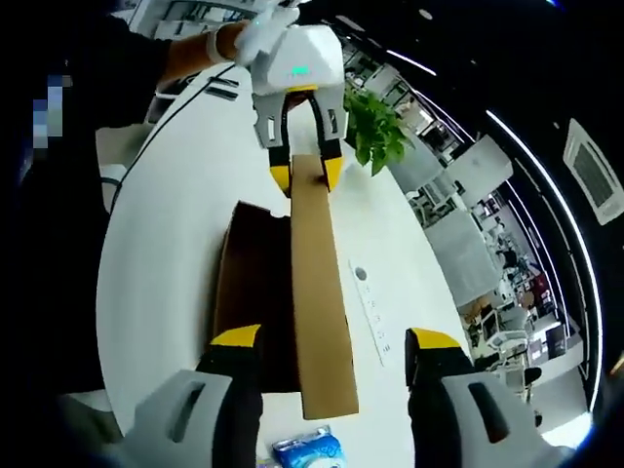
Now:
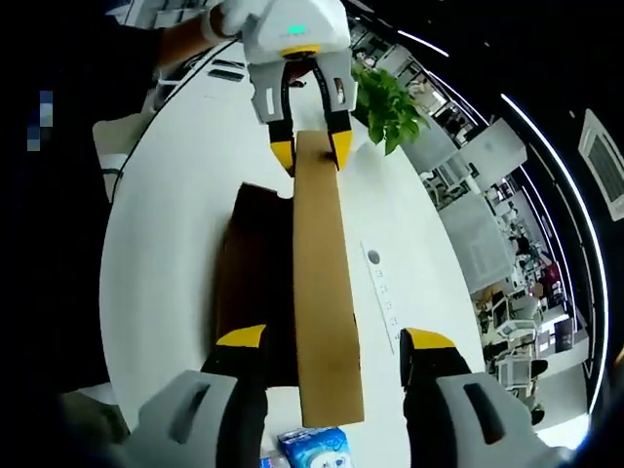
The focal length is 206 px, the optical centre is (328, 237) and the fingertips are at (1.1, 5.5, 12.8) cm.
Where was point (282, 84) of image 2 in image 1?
[282, 113]
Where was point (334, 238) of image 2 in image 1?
[328, 254]
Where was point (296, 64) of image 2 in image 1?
[295, 95]
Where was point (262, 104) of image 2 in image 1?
[264, 131]
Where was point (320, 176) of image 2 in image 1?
[313, 198]
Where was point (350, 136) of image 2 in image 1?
[340, 162]
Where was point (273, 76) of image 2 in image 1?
[274, 105]
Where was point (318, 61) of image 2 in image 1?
[315, 94]
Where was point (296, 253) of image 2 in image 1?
[294, 266]
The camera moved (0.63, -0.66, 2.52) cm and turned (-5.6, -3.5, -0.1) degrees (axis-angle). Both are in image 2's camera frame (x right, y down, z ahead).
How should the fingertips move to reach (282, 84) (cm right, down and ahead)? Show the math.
Same point in image 1: (282, 113)
Lens distortion: too large to triangulate
Depth ~ 14.9 cm
Right of the camera ~ -4.3 cm
Down from the camera ~ -14.3 cm
Offset = (right, down, depth) - fingertips = (-4.3, -14.3, 14.9) - (1.1, 5.5, 12.8) = (-5.4, -19.8, 2.1) cm
Would the fingertips close on that exact spot? no
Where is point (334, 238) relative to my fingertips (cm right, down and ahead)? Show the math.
Same point in image 1: (328, 254)
Lens distortion: small
Without the rotation = (328, 254) rotated by (5.6, 3.5, 0.1) degrees = (341, 234)
Shift in x = 341 - 334 = 7 px, too small to triangulate
Depth ~ 15.9 cm
Right of the camera = (x - centre x) * depth / focal length = (334 - 328) * 15.9 / 206 = 0.5 cm
Down from the camera = (y - centre y) * depth / focal length = (238 - 237) * 15.9 / 206 = 0.1 cm
Offset = (right, down, depth) - fingertips = (0.5, 0.1, 15.9) - (1.1, 5.5, 12.8) = (-0.6, -5.4, 3.1) cm
Would the fingertips close on that exact spot? no
